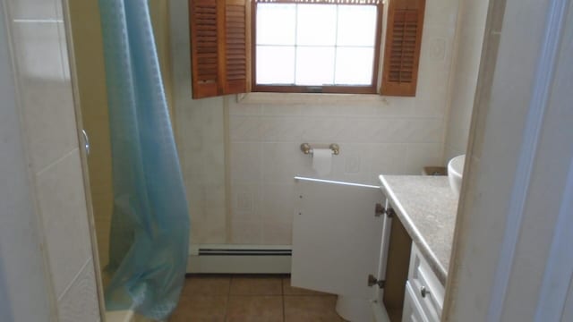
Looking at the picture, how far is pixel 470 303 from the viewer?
0.69m

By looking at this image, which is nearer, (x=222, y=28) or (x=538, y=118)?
(x=538, y=118)

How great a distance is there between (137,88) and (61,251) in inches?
44.1

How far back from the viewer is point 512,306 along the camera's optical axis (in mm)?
578

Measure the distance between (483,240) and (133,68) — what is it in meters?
1.53

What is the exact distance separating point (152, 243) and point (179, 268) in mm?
184

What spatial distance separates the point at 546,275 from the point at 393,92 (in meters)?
1.96

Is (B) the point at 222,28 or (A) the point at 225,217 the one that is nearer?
(B) the point at 222,28

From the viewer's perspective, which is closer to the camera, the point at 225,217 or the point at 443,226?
the point at 443,226

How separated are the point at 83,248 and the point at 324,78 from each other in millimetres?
1841

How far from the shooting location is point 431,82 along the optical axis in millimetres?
2447

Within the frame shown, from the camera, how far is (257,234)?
2697mm

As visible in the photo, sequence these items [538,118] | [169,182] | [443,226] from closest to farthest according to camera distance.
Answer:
[538,118] → [443,226] → [169,182]

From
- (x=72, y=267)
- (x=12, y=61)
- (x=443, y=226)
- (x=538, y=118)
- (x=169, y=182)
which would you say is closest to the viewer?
(x=538, y=118)

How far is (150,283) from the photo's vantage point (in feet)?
6.40

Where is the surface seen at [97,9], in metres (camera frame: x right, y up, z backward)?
(-0.89, 0.71, -2.04)

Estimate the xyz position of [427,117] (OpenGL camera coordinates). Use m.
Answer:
(0.81, 0.25, -2.50)

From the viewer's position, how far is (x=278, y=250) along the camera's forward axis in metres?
2.69

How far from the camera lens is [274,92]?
2473mm

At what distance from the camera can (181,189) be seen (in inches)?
77.0

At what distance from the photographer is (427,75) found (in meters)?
2.44

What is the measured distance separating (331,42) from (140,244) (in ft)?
4.83

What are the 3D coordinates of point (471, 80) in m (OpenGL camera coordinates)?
(0.95, 0.41, -2.25)
